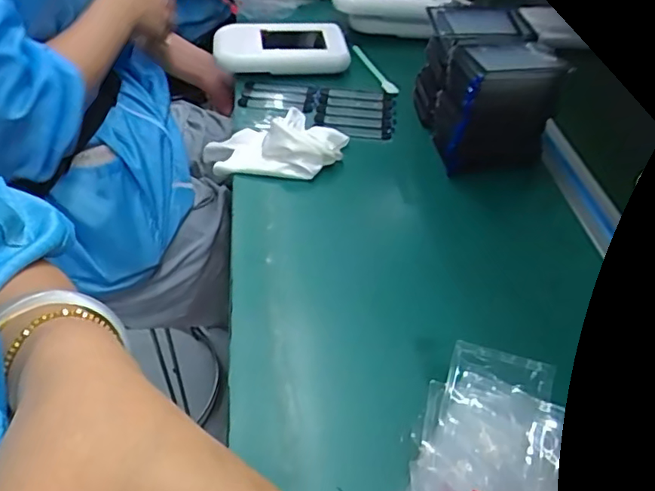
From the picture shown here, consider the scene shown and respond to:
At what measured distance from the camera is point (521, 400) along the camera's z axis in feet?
1.076

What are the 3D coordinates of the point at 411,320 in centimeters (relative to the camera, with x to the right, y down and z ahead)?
(7.1, 6.4, 48.1)

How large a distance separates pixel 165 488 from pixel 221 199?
699 mm

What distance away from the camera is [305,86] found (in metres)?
0.639

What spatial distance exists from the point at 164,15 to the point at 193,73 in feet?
0.499

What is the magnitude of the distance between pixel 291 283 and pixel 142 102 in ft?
1.418

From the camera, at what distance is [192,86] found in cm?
88.7

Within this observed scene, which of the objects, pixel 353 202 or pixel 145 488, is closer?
pixel 145 488

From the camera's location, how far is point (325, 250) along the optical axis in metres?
0.481

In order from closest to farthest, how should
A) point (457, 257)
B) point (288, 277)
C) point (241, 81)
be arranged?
point (288, 277) → point (457, 257) → point (241, 81)

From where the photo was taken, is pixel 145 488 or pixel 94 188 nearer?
pixel 145 488

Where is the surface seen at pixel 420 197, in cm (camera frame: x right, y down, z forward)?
(8.8, -4.5, 53.2)

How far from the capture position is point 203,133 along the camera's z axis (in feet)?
2.688

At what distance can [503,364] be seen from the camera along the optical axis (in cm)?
33.2

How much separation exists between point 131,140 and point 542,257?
0.509 metres

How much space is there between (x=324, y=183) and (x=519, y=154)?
0.612 feet

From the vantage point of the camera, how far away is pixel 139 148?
2.359ft

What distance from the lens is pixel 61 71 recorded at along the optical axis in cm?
54.4

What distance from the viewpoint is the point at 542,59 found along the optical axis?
48.6cm

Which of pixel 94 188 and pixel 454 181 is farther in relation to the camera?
pixel 94 188

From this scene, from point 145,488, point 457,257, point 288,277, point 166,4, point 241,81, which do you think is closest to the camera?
point 145,488

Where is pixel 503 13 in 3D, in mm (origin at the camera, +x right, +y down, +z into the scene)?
(168, -221, 536)

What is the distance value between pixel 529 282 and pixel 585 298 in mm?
45
